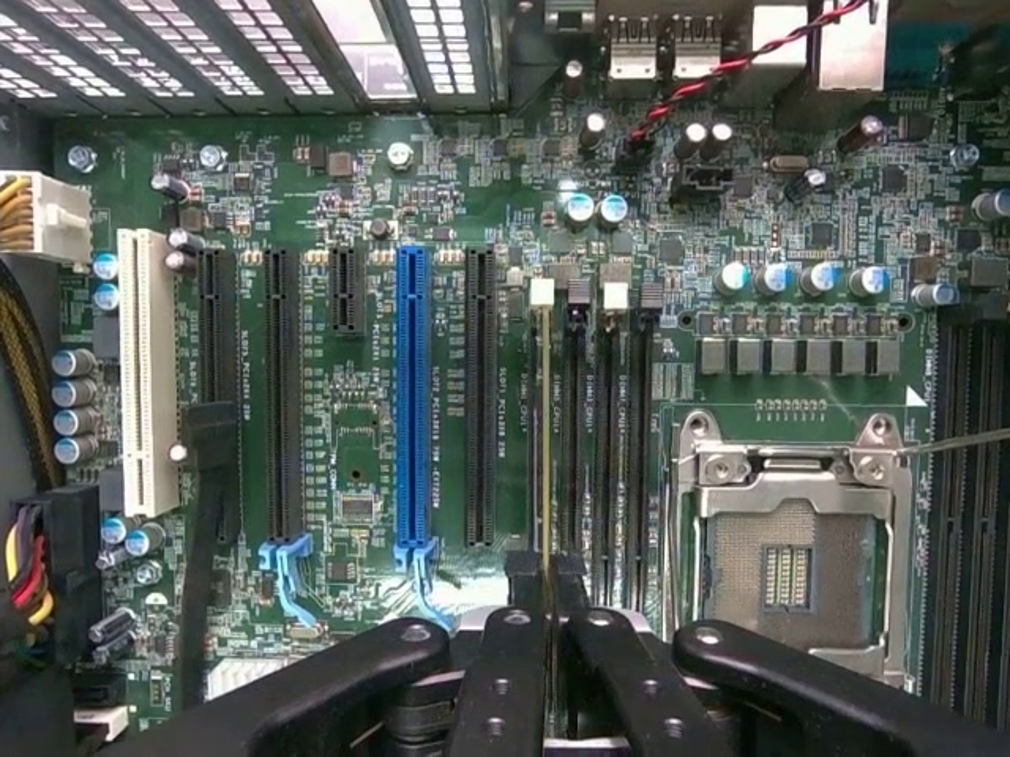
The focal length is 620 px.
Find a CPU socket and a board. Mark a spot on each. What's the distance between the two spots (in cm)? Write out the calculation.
CPU socket: pixel (785, 570), depth ~ 19.4 cm
Board: pixel (363, 413), depth ~ 19.8 cm
Gap across the image ~ 14.2 cm
Depth gap = 19.8 - 19.4 = 0.4 cm
Distance = sqrt(gap across the image**2 + depth gap**2) = sqrt(14.2**2 + 0.4**2) = 14.2 cm
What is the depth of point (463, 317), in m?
0.195
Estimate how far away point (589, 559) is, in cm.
19.6
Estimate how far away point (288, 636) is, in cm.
20.2
